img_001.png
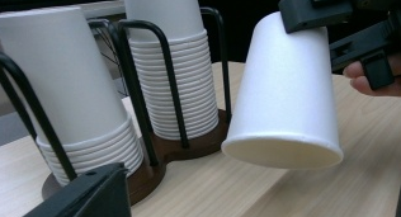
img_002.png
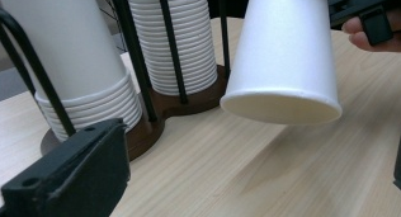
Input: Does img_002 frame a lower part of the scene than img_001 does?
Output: yes
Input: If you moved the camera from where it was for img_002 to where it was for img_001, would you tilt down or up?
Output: up
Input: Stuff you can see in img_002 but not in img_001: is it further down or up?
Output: down
